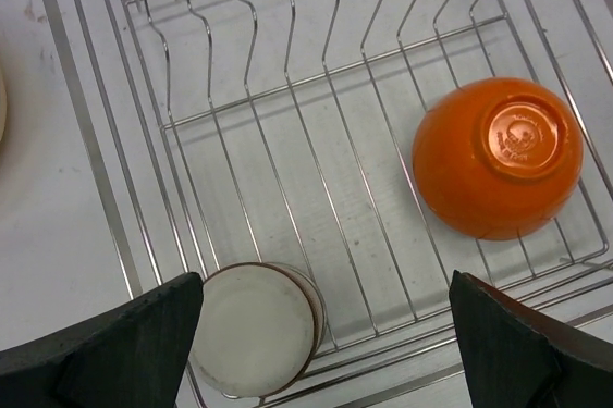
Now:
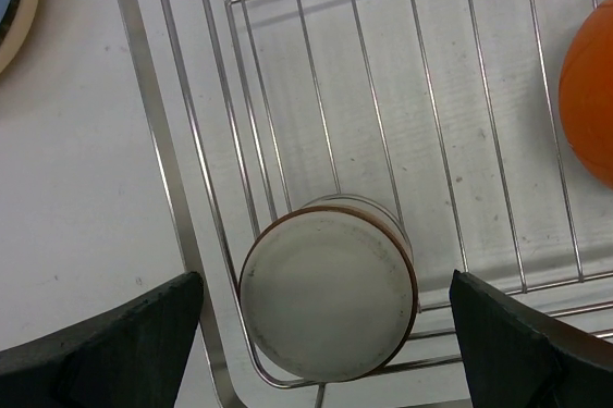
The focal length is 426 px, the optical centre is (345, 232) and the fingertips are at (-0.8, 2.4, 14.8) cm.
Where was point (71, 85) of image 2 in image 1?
[28, 201]
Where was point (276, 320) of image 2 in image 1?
[212, 353]
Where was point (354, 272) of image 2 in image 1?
[267, 306]
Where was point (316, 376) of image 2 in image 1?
[247, 395]
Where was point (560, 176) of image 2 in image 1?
[427, 233]
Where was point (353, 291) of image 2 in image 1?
[268, 320]
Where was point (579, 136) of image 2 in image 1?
[435, 200]
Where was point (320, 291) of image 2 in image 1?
[244, 324]
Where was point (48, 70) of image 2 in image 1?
[7, 190]
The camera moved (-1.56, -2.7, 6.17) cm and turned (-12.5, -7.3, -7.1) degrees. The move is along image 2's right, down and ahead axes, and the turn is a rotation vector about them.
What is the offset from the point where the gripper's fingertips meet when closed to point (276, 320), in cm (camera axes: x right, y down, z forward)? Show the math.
Match in image 1: (212, 353)
Lens distortion: small
Corrected for the turn = (212, 353) rotated by (12.5, 7.3, 7.1) degrees = (266, 242)
Disparity in y = 242 − 320 = -78 px
Pixels from centre = 242 − 232 = 10 px
Depth = (focal length × move down − pixels from centre × move ahead) ÷ disparity = (426 × (-2.7) − 10 × 6.17) ÷ (-78) = (-1150.2 − 61.7) ÷ (-78) = -1211.9 ÷ (-78) = 15.5 cm
Right of the camera = (x − centre x) × depth ÷ focal length = (276 − 345) × 15.5 ÷ 426 = -2.5 cm
Down from the camera = (y − centre y) × depth ÷ focal length = (320 − 232) × 15.5 ÷ 426 = 3.2 cm
From the fingertips = (right, down, depth) − fingertips = (-2.5, 3.2, 15.5) − (-0.8, 2.4, 14.8) = (-1.7, 0.8, 0.7) cm
Would the fingertips close on that exact spot? maybe
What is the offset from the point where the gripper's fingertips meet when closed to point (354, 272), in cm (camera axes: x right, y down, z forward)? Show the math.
Match in image 1: (267, 306)
Lens distortion: small
Corrected for the turn = (267, 306) rotated by (12.5, 7.3, 7.1) degrees = (320, 205)
Disparity in y = 205 − 272 = -67 px
Pixels from centre = 205 − 232 = -27 px
Depth = (focal length × move down − pixels from centre × move ahead) ÷ disparity = (426 × (-2.7) − (-27) × 6.17) ÷ (-67) = (-1150.2 − (-166.59)) ÷ (-67) = -983.61 ÷ (-67) = 14.7 cm
Right of the camera = (x − centre x) × depth ÷ focal length = (354 − 345) × 14.7 ÷ 426 = 0.3 cm
Down from the camera = (y − centre y) × depth ÷ focal length = (272 − 232) × 14.7 ÷ 426 = 1.4 cm
From the fingertips = (right, down, depth) − fingertips = (0.3, 1.4, 14.7) − (-0.8, 2.4, 14.8) = (1.1, -1.0, -0.1) cm
Would the fingertips close on that exact spot? maybe
